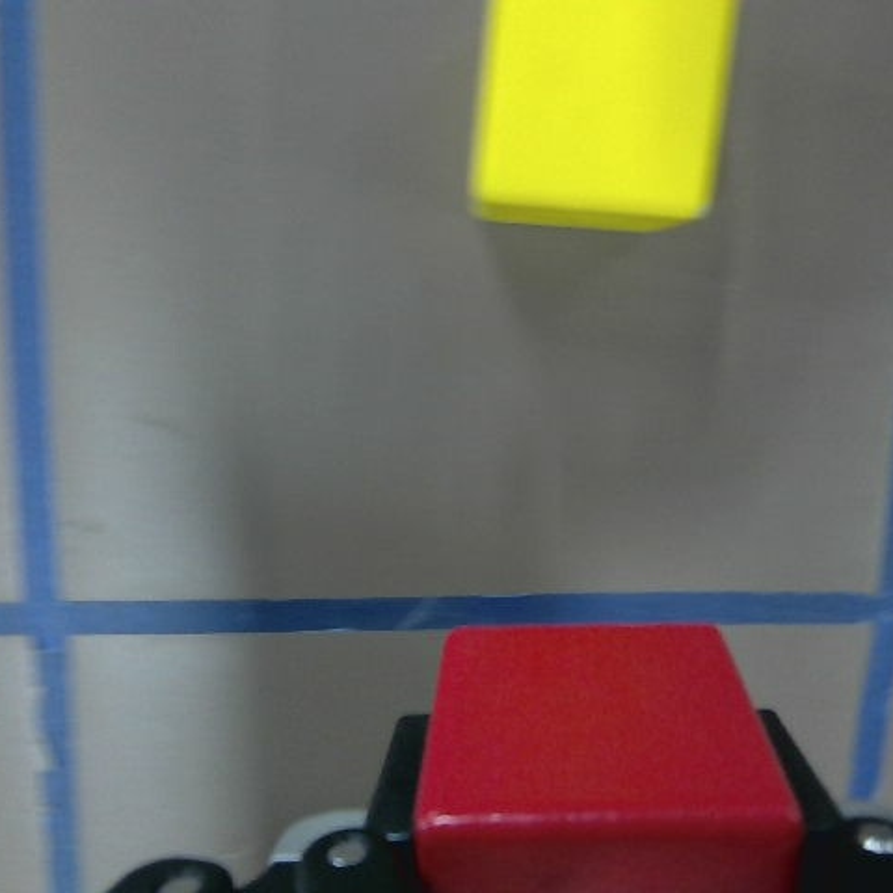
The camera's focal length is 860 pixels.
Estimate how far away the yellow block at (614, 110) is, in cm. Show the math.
True size ≈ 5.1 cm
Endpoints: (479, 102), (722, 118)
Size in the image = √((722 - 479)² + (118 - 102)²) = 244 px
Depth = focal length · true size / size in the image = 860 · 5.1 / 244 = 18.0 cm
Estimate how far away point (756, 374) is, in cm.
24.1
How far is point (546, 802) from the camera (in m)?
0.117
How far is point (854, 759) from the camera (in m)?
0.263
